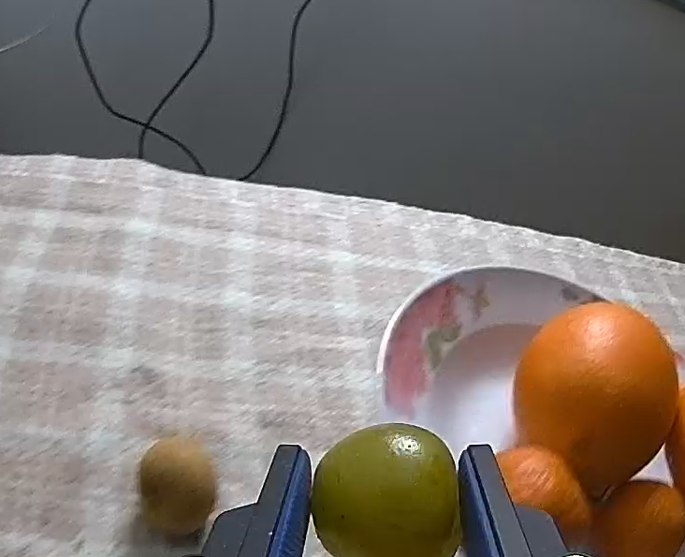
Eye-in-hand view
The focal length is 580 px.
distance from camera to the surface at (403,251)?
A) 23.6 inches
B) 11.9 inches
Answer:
B
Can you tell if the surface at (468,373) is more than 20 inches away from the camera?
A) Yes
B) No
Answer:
B
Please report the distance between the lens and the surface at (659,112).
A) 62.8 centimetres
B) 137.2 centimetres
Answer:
A
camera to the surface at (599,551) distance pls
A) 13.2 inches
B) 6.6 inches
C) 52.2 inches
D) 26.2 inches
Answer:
B
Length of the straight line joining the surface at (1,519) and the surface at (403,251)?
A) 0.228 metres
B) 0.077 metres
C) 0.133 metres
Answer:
A
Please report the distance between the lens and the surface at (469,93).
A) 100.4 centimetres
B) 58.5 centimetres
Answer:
B
